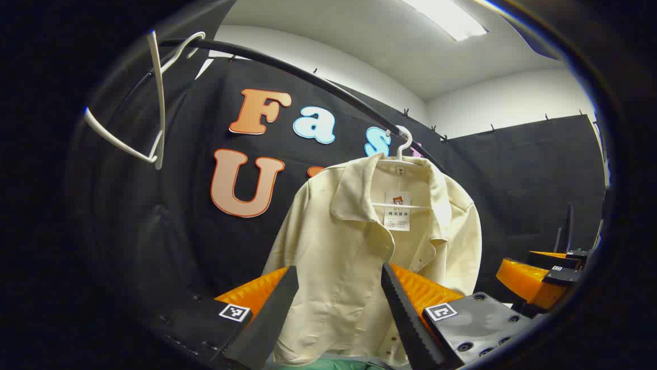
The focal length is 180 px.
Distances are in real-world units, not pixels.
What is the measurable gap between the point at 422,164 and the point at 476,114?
2294 millimetres

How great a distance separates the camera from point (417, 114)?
6.938ft

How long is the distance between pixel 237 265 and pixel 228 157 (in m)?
0.53

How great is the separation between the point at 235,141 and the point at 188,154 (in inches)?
9.83

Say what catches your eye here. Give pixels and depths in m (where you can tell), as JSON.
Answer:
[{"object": "white paper tag", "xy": [397, 210], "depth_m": 0.319}, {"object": "cream jacket", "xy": [351, 261]}]

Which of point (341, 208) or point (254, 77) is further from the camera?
point (254, 77)

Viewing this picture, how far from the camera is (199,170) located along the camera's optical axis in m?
0.66

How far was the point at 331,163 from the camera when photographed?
2.861ft

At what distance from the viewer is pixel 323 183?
0.35m

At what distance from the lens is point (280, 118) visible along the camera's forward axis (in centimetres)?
82.3

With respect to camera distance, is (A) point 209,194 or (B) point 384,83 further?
(B) point 384,83

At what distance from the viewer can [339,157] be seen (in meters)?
0.90

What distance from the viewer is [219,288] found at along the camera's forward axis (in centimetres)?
59.5

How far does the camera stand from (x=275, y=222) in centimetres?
71.9

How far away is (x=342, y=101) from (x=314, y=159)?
0.47 meters

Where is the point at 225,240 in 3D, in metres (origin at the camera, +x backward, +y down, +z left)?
(-0.650, 0.269, 0.445)

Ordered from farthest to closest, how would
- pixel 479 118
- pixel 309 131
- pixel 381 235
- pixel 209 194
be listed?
pixel 479 118 > pixel 309 131 > pixel 209 194 > pixel 381 235

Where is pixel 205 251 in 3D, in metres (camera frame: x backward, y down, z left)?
(-0.616, 0.330, 0.554)
